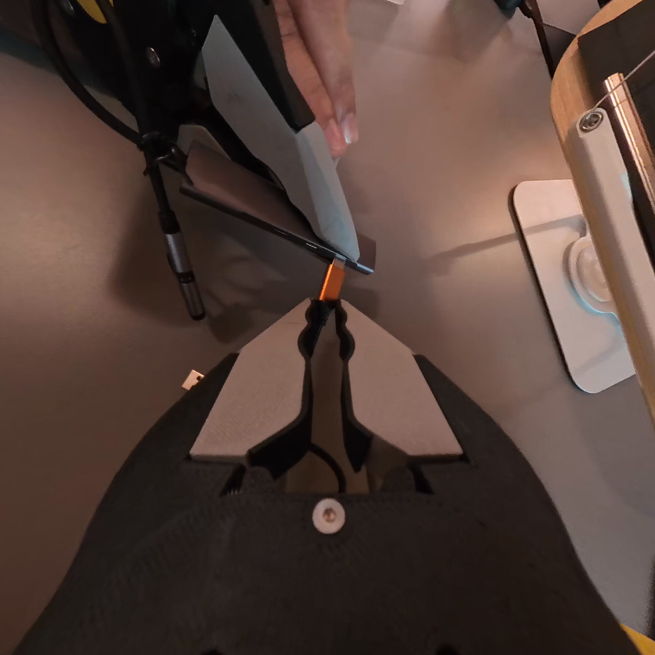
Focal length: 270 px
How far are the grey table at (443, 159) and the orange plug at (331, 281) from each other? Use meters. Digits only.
0.208
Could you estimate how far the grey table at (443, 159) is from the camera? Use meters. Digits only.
0.263
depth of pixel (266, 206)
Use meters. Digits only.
0.126
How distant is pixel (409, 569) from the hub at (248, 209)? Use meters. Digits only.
0.127
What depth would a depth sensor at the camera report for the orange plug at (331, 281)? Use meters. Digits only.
0.149
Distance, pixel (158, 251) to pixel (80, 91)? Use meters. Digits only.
0.076
